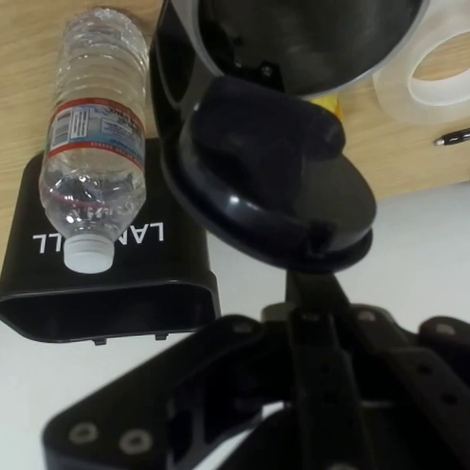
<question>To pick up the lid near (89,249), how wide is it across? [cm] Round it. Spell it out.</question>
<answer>Three centimetres.</answer>
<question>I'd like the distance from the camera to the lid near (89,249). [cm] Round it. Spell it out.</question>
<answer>Twenty-eight centimetres.</answer>
